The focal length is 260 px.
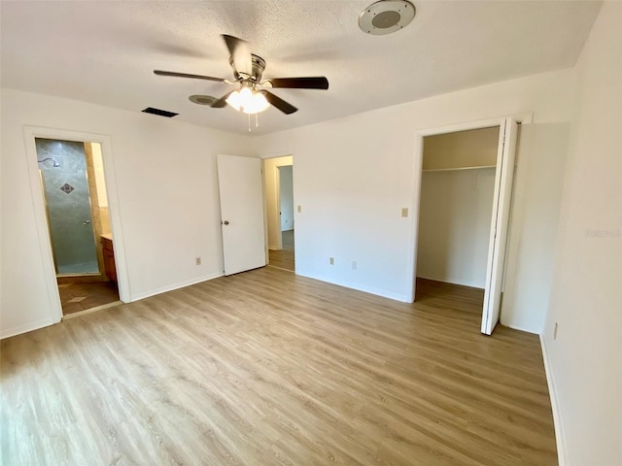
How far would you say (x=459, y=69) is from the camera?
2145mm

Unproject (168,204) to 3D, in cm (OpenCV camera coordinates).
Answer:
(-202, -41, 365)

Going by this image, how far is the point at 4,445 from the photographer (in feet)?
4.82

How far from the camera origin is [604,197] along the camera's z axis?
116 cm

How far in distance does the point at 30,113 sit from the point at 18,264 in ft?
4.97

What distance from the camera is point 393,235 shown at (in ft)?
10.7

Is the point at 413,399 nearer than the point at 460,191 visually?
Yes

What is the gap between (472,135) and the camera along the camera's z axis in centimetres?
360

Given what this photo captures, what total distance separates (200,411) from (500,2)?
2.98 m

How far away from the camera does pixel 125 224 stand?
328 cm

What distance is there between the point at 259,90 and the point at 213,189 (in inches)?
102

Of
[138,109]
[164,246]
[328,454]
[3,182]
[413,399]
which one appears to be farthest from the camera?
[164,246]

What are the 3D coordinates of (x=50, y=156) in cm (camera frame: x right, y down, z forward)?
(-378, -110, 373)

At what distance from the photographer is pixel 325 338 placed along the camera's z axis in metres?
2.50

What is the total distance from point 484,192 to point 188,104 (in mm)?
3919

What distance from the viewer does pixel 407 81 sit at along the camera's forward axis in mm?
2365

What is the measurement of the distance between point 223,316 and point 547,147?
361 centimetres

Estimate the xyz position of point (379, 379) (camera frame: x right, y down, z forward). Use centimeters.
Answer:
(52, 110, 195)

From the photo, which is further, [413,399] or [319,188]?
[319,188]

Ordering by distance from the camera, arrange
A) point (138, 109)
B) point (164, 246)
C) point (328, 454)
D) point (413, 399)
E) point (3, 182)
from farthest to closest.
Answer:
point (164, 246) > point (138, 109) > point (3, 182) > point (413, 399) > point (328, 454)

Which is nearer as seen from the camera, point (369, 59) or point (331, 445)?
point (331, 445)

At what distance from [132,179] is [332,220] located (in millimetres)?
2697

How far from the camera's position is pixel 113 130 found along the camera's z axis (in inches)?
121
